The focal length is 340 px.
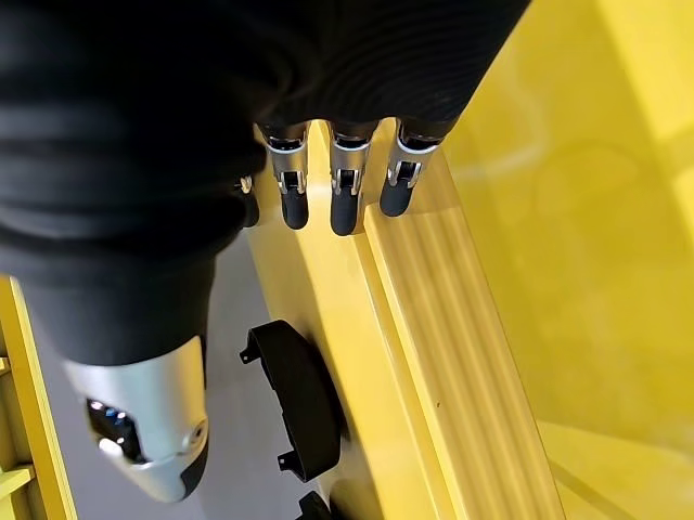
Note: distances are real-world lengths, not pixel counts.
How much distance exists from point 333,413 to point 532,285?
0.126 m

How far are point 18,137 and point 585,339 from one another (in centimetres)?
20.0

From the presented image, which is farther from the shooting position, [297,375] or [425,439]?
[297,375]

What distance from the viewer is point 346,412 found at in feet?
0.349

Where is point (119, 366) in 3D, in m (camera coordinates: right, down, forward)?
(-0.030, 0.013, 0.050)

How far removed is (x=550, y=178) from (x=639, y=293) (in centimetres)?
5.9

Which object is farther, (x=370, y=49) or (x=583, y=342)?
(x=583, y=342)

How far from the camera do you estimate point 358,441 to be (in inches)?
4.03

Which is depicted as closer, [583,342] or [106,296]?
[106,296]

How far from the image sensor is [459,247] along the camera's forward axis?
69mm

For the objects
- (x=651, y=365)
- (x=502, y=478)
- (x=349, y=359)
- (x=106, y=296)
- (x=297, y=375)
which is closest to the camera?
(x=106, y=296)

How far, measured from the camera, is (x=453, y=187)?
7.3 centimetres

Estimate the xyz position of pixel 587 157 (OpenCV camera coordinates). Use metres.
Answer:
(0.103, -0.048, 0.137)

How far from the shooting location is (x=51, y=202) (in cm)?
3.4

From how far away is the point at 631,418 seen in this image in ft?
0.482

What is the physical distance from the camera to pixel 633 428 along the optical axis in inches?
5.78

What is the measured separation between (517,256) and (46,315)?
19.0 cm

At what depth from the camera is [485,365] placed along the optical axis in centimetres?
6.7

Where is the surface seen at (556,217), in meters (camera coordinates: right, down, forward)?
(0.102, -0.027, 0.156)

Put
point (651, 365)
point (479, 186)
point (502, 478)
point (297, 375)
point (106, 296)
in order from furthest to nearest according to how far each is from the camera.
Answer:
point (479, 186)
point (651, 365)
point (297, 375)
point (502, 478)
point (106, 296)

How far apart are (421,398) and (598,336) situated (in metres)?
0.136

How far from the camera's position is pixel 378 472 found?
0.305 feet

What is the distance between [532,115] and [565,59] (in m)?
0.023
